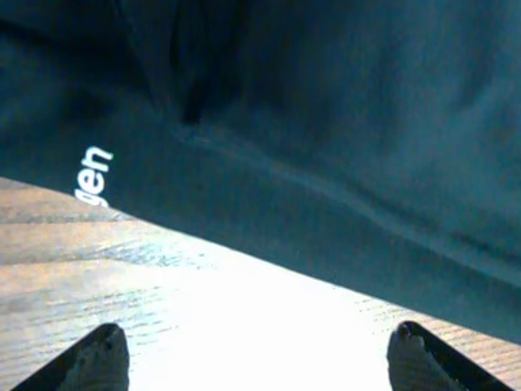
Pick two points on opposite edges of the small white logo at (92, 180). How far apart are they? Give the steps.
Physical span ≈ 2.0 cm
Endpoints: (90, 204), (97, 148)
Span in pixels = sqrt((97 - 90)^2 + (204 - 148)^2) = 56 px
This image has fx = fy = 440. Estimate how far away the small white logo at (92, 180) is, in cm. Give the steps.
Depth = focal length * physical span / span in pixels = 440 * 2.0 / 56 = 15.7 cm
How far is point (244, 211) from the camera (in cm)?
17.1
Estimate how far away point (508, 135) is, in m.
0.18
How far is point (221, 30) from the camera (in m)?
0.16
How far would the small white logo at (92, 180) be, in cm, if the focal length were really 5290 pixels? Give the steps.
Depth = focal length * physical span / span in pixels = 5290 * 2.0 / 56 = 188.9 cm
